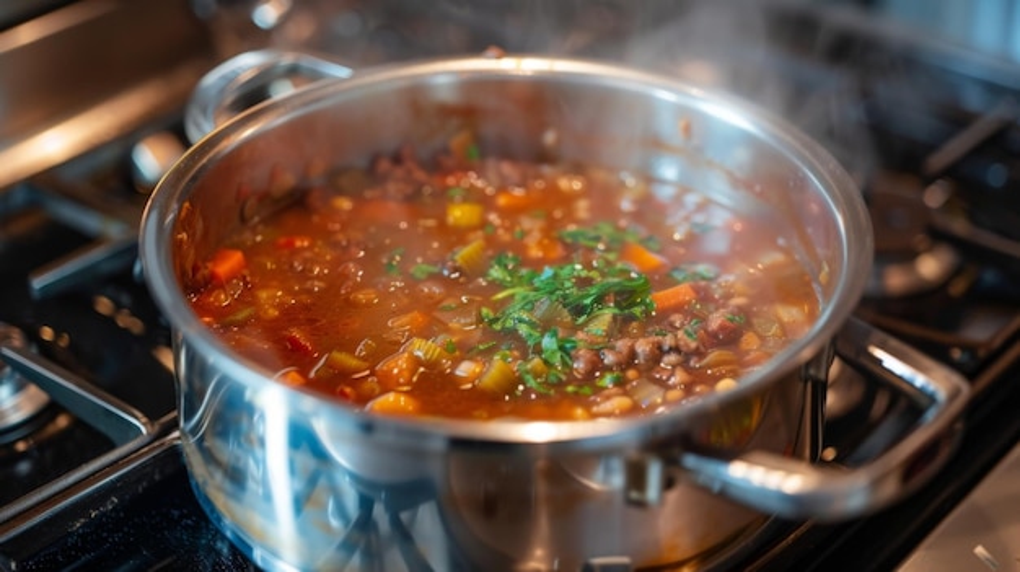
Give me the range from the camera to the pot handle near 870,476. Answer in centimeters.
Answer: 53.7
